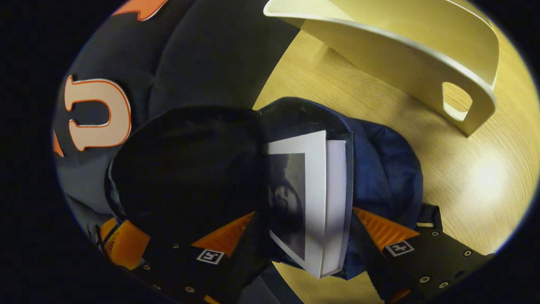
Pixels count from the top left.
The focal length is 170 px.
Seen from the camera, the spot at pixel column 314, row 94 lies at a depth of 30.9cm.
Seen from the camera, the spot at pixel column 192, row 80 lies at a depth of 34.3cm.
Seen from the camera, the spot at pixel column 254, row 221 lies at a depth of 13.2cm.
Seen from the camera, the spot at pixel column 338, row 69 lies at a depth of 26.1cm.
